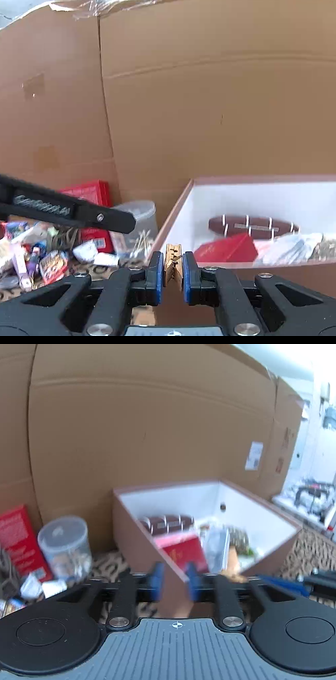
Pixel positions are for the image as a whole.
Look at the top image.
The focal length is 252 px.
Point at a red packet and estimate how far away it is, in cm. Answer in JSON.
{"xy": [229, 248], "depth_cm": 28.6}
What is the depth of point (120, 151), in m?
0.461
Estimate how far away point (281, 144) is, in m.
0.391
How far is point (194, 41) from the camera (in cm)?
36.5
